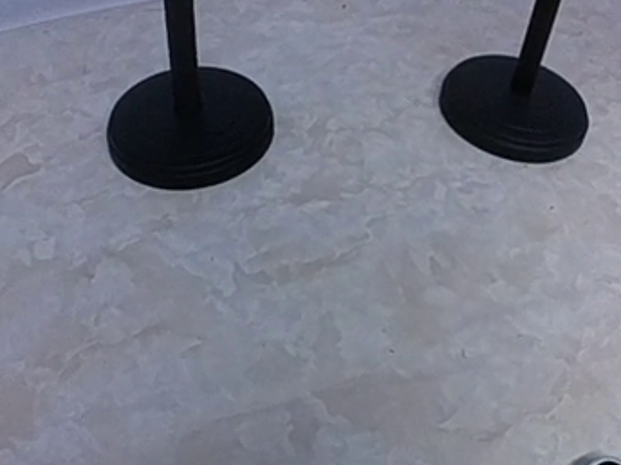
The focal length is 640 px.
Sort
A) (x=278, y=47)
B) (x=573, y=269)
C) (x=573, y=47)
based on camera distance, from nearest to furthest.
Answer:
(x=573, y=269) → (x=278, y=47) → (x=573, y=47)

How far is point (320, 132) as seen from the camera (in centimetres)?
42.7

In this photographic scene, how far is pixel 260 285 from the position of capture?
1.123 ft

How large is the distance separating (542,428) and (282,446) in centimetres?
12.7

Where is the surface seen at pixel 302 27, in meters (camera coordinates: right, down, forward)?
(-0.009, -0.170, 0.514)

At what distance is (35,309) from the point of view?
32.7 centimetres

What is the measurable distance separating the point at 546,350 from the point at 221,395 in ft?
0.56

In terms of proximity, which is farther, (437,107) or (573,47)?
(573,47)

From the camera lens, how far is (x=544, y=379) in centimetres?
30.7

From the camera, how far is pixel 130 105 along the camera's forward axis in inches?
16.35

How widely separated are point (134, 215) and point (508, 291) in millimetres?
222

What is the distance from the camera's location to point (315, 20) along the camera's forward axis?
52.3 cm

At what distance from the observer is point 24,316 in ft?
1.06

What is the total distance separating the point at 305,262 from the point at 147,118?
0.15 metres

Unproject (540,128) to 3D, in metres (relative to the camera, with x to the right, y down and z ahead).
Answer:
(0.157, -0.072, 0.416)

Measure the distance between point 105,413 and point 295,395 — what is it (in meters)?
0.09

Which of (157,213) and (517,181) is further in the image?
(517,181)

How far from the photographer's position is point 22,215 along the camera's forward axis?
0.37 m

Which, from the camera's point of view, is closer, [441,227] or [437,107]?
[441,227]

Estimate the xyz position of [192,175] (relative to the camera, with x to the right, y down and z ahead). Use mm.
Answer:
(-72, -34, 384)

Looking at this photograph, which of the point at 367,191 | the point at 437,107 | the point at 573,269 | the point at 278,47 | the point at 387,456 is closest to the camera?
the point at 387,456

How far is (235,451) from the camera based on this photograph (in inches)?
11.05

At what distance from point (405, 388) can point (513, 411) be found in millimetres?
55
